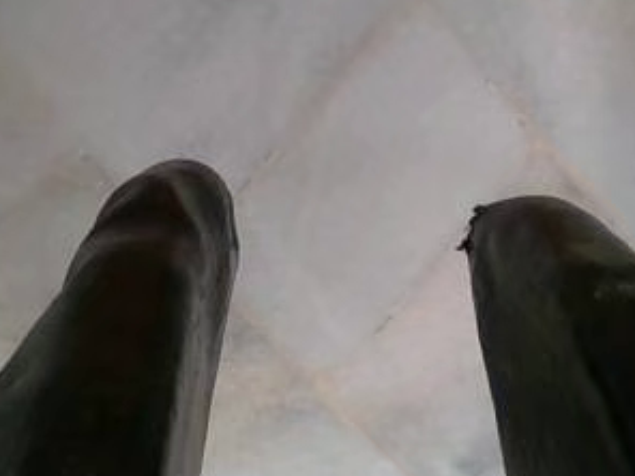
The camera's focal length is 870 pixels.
From where the picture was taken, pixel [146, 101] is about 63 cm away.
In the real scene, pixel [359, 251] and pixel [606, 97] are separated by 23 cm, point to point.
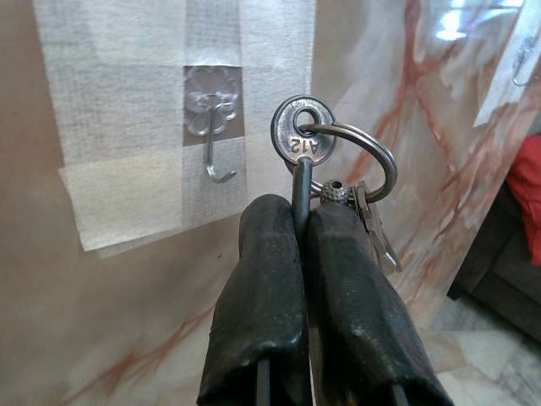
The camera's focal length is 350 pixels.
From where the picture was taken, pixel [169, 288] is about 14 cm away.
In the real scene, pixel [6, 288] and pixel [446, 197] are separated by 34 cm, point to point.
